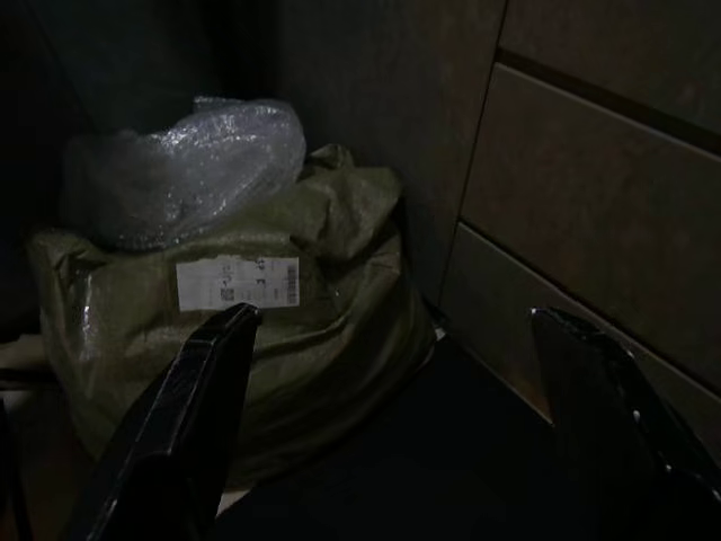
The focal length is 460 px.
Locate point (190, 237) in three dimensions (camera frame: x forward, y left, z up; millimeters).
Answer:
(591, 225, 37)

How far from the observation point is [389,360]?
2.422 feet

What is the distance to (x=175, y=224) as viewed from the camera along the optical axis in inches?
23.45

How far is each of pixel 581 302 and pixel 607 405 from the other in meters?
0.575

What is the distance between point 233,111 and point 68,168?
0.235 metres

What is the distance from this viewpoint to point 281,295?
551 mm

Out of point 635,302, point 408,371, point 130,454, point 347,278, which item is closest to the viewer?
point 130,454

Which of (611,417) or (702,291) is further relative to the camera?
(702,291)

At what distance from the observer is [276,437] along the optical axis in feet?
2.132

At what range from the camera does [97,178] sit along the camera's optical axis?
23.16 inches

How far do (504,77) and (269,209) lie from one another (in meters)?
0.323

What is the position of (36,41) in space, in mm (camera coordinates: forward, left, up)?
(625, 449, 307)

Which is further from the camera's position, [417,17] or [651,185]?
[417,17]

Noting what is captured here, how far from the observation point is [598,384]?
80mm

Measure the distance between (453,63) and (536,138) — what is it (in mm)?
136

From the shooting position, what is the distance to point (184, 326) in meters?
0.525

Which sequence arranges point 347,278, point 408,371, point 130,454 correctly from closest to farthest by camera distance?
1. point 130,454
2. point 347,278
3. point 408,371

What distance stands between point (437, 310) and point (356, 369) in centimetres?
26.3

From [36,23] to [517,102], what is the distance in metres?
0.638

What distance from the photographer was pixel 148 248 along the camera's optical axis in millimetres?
577

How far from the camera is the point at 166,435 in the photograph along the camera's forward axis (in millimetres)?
66

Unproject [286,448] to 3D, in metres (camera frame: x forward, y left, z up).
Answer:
(0.685, 0.117, -0.274)

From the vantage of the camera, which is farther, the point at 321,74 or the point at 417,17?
the point at 321,74
